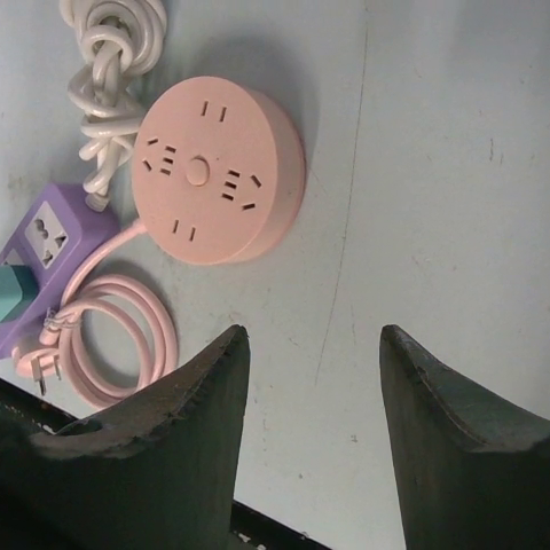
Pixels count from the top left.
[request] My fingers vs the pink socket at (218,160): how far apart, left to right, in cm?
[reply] Estimate: 5.0 cm left.
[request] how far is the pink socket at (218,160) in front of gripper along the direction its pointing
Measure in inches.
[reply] Looks like 5.1 in.
